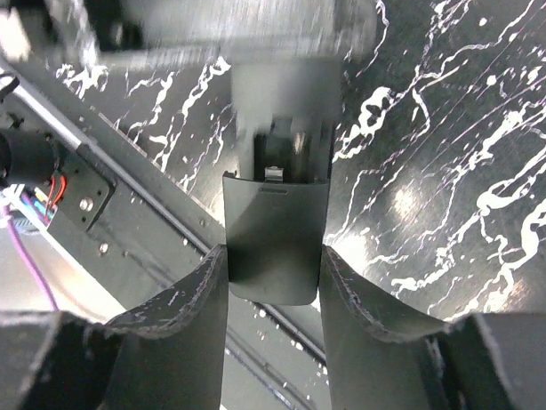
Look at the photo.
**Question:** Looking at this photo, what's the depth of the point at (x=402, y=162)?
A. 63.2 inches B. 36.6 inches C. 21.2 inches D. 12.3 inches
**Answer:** D

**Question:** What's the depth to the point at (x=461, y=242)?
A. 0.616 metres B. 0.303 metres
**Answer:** B

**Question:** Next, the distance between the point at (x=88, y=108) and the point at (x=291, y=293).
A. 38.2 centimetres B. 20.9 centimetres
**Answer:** A

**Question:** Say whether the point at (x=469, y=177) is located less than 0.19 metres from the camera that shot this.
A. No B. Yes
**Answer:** A

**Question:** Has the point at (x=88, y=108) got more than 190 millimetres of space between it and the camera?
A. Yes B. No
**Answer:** A

